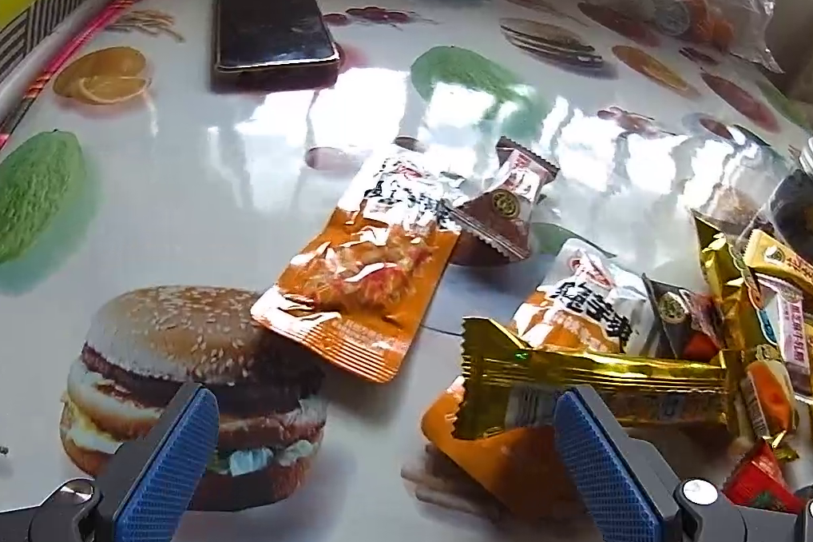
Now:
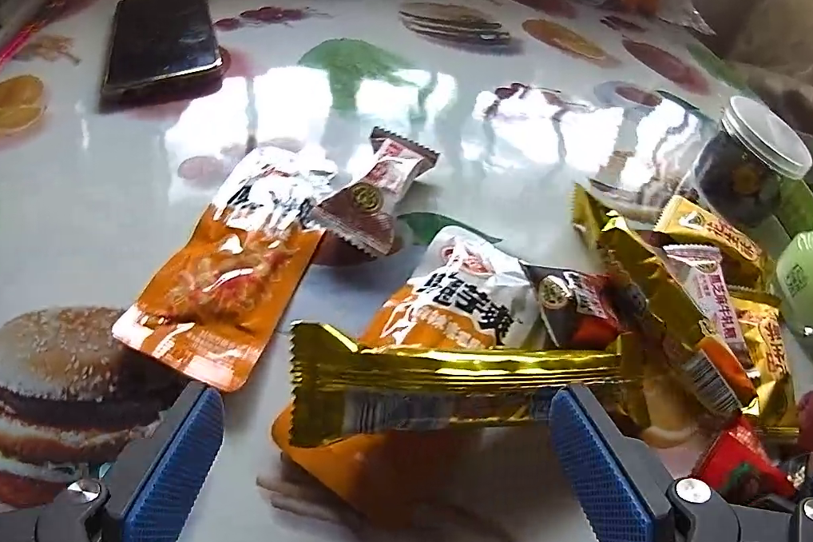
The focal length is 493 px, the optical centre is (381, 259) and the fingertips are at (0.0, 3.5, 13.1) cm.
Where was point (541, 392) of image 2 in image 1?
[669, 397]
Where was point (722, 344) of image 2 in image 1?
[775, 369]
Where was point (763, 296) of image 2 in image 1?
out of view
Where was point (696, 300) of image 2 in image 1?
[772, 324]
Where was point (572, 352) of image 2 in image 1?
[689, 363]
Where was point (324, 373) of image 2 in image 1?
[491, 368]
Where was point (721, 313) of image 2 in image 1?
[795, 338]
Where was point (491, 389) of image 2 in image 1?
[632, 391]
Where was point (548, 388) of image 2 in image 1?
[674, 393]
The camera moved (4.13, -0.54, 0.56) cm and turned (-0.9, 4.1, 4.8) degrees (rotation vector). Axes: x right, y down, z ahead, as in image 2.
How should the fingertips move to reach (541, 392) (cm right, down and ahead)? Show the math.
Same point in image 1: (669, 397)
Lens distortion: too large to triangulate
Depth: about 14.4 cm
Right of the camera: about 5.0 cm
Down from the camera: about 4.1 cm
Offset = (right, down, depth) - fingertips = (5.0, 4.1, 14.4) - (0.0, 3.5, 13.1) = (5.0, 0.6, 1.3) cm
Is that point where the fingertips would close? no
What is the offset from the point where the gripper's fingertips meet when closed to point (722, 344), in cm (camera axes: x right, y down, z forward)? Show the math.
Same point in image 1: (775, 369)
Lens distortion: too large to triangulate
Depth: about 15.3 cm
Right of the camera: about 13.0 cm
Down from the camera: about 3.3 cm
Offset = (right, down, depth) - fingertips = (13.0, 3.3, 15.3) - (0.0, 3.5, 13.1) = (13.0, -0.2, 2.2) cm
Is that point where the fingertips would close? no
